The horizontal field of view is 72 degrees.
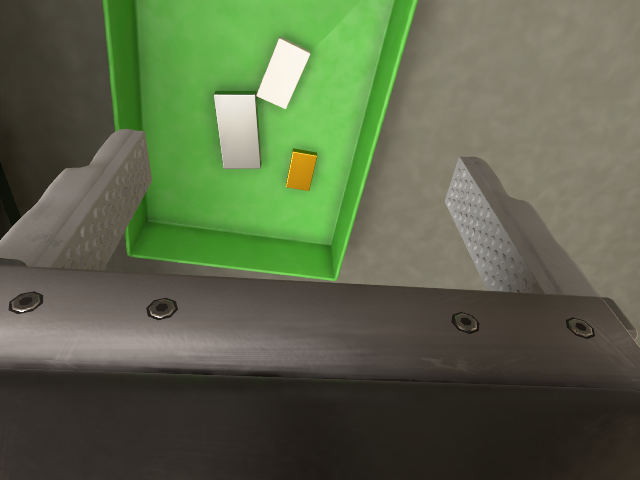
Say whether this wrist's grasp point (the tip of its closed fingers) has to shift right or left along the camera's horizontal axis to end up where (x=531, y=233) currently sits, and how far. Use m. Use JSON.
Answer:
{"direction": "right", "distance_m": 0.065}

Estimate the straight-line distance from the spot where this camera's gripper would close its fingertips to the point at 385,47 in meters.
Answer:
0.831

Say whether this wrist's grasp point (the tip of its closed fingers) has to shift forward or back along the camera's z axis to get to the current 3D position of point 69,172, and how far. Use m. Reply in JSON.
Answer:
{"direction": "back", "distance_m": 0.038}

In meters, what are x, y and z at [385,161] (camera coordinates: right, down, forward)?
(0.163, -0.195, 1.092)

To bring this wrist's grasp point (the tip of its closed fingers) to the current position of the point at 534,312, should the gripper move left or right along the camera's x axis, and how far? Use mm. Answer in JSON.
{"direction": "right", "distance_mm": 44}

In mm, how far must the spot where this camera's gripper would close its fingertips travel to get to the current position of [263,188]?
970

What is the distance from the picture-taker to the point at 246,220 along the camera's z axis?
117.4 cm

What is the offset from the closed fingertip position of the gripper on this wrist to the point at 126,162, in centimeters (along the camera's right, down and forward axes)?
(-5.4, 0.3, -2.7)

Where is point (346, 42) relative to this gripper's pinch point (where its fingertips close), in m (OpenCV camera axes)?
(0.061, -0.383, 0.750)

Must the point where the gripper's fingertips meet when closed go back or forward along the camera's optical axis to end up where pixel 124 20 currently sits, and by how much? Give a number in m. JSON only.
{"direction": "forward", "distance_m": 0.652}

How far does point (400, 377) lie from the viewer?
66 mm

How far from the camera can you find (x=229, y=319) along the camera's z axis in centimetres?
7.0

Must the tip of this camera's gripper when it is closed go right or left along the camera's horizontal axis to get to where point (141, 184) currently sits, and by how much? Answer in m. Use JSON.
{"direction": "left", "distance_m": 0.055}

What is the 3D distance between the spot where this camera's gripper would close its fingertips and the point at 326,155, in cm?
92.2

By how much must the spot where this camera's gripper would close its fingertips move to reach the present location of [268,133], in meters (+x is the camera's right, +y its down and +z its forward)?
(-0.115, -0.223, 0.865)

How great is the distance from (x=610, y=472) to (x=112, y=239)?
12.4cm

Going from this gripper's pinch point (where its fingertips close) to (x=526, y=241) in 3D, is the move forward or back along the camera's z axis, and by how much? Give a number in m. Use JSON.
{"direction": "back", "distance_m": 0.043}

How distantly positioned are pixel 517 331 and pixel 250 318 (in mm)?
45

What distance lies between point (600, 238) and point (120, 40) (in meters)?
1.313

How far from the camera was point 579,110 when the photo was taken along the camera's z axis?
40.50 inches
